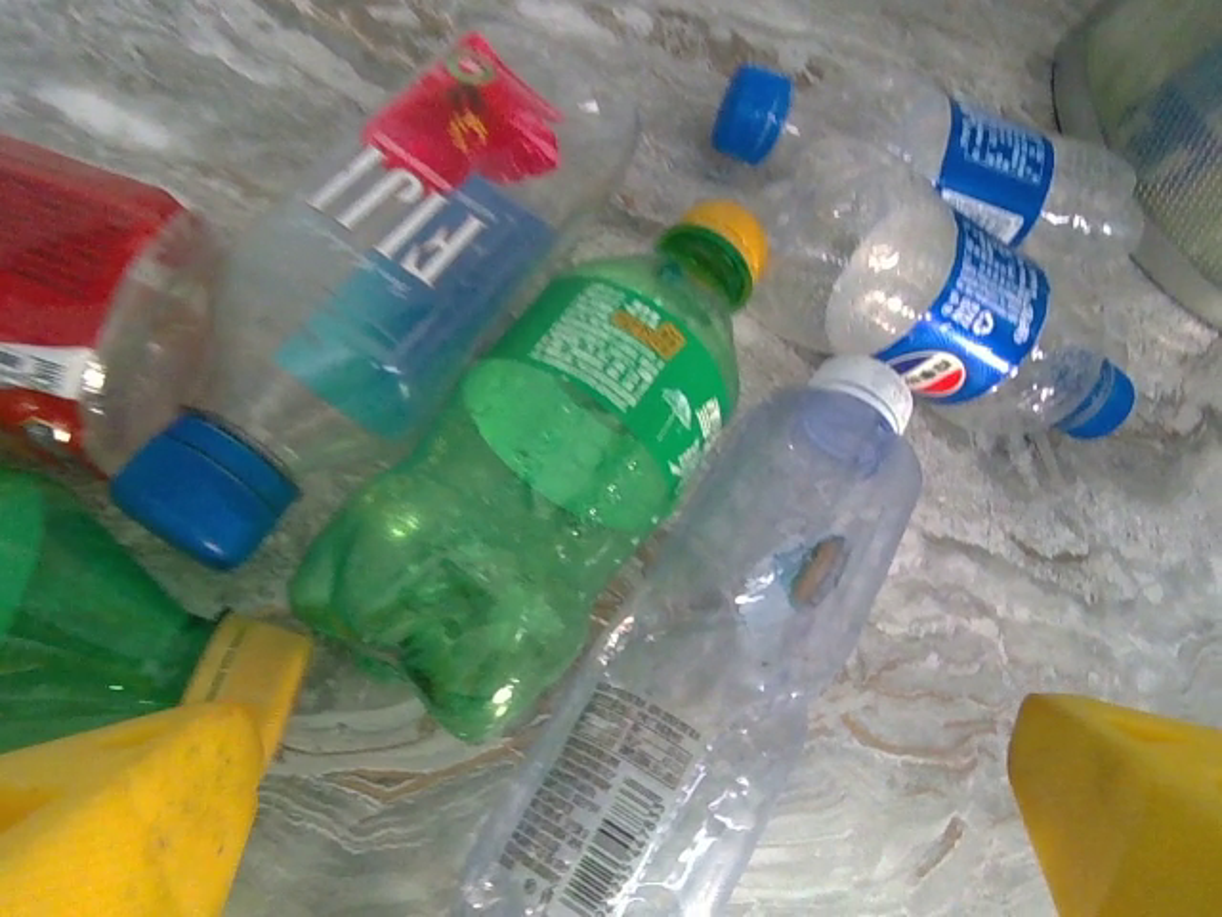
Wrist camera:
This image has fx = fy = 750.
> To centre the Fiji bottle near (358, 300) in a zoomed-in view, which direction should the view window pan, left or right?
left
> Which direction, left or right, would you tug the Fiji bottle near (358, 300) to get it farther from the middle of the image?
left
